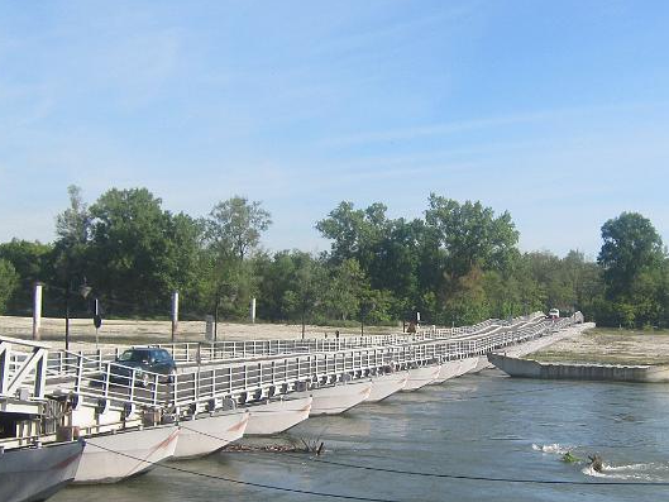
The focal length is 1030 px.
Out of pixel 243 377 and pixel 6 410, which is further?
pixel 243 377

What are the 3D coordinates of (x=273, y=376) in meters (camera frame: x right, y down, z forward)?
(-2.05, 4.27, 35.24)

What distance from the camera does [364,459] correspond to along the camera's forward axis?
2893 centimetres

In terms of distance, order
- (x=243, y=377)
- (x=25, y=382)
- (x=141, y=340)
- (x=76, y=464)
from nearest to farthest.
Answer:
1. (x=76, y=464)
2. (x=25, y=382)
3. (x=243, y=377)
4. (x=141, y=340)

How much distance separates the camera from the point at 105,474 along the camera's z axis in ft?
76.4

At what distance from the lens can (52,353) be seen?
2596 centimetres

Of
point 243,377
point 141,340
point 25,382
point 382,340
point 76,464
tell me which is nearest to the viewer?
point 76,464

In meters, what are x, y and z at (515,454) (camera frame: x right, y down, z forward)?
(5.38, 6.08, 30.18)

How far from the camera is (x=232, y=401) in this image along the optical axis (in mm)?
32332

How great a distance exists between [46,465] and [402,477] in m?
9.65

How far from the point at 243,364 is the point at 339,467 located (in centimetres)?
651

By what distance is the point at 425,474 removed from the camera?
26087 millimetres

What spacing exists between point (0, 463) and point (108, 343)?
48.9m

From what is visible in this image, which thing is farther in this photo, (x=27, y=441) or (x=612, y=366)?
(x=612, y=366)

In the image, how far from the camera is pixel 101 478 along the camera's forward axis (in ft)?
76.3

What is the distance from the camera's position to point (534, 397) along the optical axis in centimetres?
5030

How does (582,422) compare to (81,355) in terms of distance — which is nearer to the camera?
(81,355)

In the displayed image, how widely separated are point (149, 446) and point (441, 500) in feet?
22.5

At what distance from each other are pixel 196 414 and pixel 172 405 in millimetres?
1683

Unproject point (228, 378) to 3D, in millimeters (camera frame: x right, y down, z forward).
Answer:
(-3252, 3954, 32081)

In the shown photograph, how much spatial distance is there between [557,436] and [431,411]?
29.3 ft

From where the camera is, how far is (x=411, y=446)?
104ft

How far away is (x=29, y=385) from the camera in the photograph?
2381 cm
